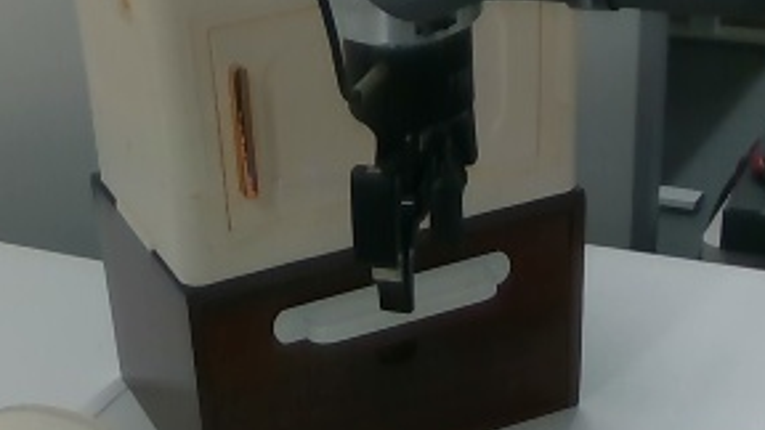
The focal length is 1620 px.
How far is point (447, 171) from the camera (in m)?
1.017
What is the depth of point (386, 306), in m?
0.989
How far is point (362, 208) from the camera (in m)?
0.938
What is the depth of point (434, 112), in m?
0.933
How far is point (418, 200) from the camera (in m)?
0.961
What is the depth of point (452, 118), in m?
0.941
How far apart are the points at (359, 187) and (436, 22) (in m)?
0.103
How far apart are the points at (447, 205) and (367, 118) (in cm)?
12.4
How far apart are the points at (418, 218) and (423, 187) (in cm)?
1.9
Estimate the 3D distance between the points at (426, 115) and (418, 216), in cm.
6.1
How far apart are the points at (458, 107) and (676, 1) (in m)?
0.252
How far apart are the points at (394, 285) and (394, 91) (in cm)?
11.8
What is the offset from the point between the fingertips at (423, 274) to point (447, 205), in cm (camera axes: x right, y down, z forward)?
1.7, -4.6, 1.6
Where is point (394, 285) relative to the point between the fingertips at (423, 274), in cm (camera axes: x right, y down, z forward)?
-2.3, 1.1, -5.5
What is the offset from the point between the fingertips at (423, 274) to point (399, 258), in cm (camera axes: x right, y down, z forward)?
-2.1, -0.4, -6.8
